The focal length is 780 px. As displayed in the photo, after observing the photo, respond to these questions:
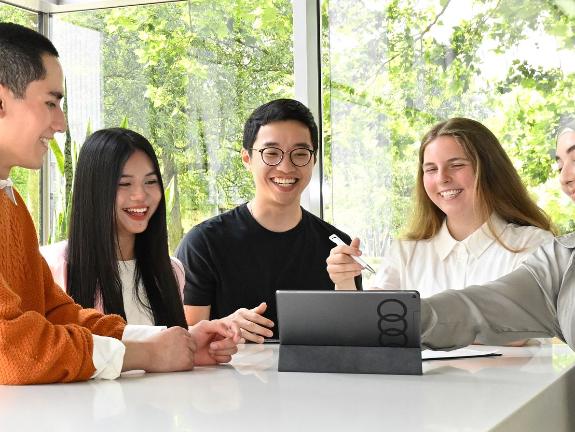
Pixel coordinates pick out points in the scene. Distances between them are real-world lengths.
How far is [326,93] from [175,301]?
5.70ft

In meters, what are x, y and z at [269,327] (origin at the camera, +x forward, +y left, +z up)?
(1.95, 0.04, -0.28)

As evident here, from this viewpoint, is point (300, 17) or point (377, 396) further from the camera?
point (300, 17)

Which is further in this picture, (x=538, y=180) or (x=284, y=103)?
(x=538, y=180)

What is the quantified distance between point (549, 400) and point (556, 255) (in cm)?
59

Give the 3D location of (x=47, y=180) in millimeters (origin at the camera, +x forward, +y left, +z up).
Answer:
(4061, 1249, 184)

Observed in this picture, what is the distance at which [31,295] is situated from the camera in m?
1.56

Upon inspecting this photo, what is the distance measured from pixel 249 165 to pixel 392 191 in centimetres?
112

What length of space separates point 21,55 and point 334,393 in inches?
36.3

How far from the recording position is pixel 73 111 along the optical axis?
404 cm

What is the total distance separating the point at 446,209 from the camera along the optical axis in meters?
2.44

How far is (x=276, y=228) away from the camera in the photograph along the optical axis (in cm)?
256

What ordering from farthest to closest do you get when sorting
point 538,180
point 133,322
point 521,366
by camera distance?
1. point 538,180
2. point 133,322
3. point 521,366

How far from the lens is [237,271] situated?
248 cm

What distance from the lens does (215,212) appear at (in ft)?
12.4

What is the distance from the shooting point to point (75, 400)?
1100 mm

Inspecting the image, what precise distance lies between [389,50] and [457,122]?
1.14m

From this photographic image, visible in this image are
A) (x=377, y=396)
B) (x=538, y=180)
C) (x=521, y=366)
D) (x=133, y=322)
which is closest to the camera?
(x=377, y=396)

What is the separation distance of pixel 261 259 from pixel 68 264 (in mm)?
607

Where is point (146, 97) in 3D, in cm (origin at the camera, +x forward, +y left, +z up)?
(394, 71, 59)

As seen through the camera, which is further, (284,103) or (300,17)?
(300,17)

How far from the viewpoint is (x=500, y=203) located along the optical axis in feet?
8.02

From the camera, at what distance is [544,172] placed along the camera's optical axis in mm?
3355
